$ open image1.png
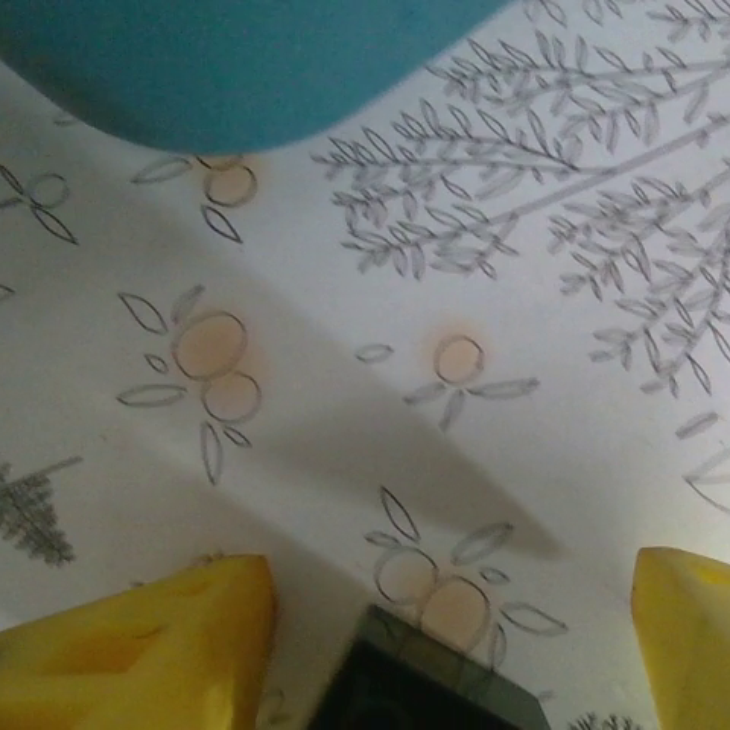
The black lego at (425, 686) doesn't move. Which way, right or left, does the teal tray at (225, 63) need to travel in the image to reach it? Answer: Right
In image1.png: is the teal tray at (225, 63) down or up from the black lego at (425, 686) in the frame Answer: Up
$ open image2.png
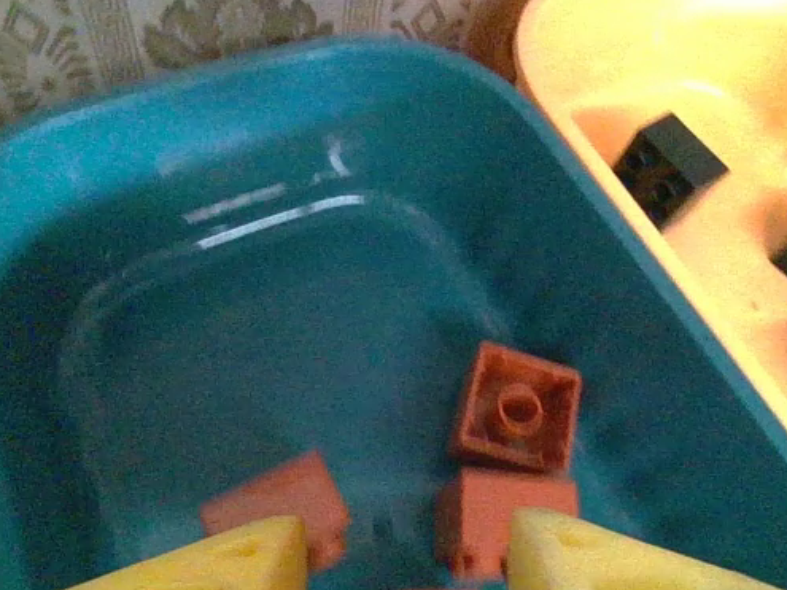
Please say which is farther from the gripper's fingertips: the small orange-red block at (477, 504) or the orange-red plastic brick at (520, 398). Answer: The orange-red plastic brick
